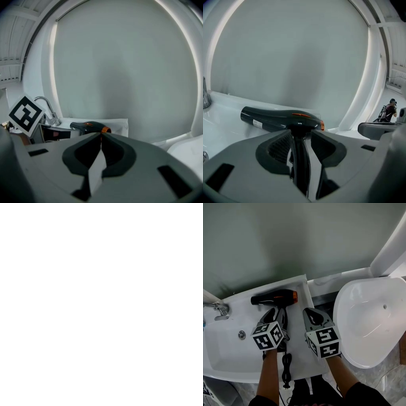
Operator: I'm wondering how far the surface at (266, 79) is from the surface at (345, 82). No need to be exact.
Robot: 0.66 m
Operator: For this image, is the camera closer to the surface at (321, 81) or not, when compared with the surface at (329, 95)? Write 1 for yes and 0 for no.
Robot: 1
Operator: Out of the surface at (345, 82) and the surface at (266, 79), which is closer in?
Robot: the surface at (266, 79)
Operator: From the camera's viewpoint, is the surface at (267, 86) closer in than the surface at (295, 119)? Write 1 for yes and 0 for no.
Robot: 0
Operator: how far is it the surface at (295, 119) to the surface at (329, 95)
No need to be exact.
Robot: 0.46 m
